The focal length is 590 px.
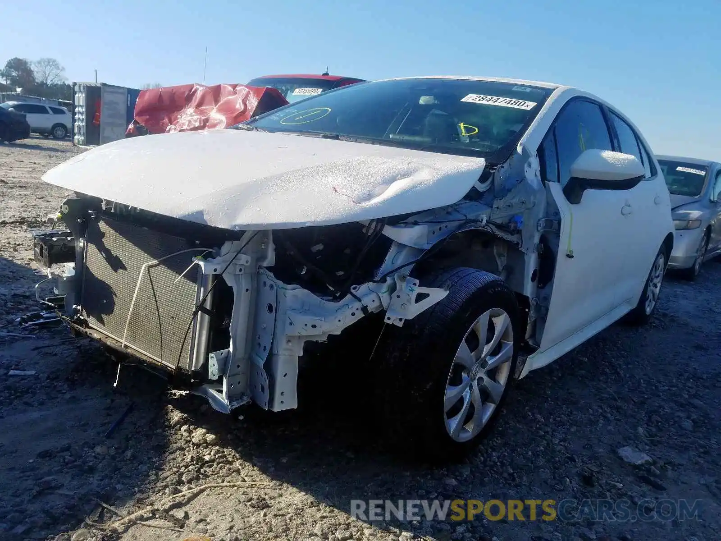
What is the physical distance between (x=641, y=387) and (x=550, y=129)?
1.84 metres

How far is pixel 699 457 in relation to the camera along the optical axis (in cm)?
297

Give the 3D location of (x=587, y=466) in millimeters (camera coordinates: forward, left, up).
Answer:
(2740, -1052, -908)

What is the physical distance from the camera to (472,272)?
99.7 inches

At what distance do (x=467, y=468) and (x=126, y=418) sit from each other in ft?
5.02

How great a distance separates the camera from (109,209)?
8.59ft

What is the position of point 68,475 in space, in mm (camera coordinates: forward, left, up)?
(2219, 1095, -769)

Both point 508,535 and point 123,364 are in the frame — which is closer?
point 508,535

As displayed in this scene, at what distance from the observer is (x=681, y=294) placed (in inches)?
267

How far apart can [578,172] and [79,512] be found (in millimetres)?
2589

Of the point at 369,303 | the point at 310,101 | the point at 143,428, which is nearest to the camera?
the point at 369,303

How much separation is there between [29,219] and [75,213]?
475 centimetres

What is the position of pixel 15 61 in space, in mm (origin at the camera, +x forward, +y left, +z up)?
(59344, 34579, 20982)

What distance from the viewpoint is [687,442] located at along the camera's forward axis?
3.12 m

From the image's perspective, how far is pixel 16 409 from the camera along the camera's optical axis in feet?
8.69

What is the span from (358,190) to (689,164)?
7847 mm

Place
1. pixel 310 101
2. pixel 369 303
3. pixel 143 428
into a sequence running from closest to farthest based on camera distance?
pixel 369 303
pixel 143 428
pixel 310 101

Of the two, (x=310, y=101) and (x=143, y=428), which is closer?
(x=143, y=428)

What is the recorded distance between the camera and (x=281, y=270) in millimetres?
2320

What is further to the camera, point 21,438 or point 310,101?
point 310,101

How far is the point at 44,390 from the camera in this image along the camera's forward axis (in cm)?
284

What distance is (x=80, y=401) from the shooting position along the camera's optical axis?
109 inches

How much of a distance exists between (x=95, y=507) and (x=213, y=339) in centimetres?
70
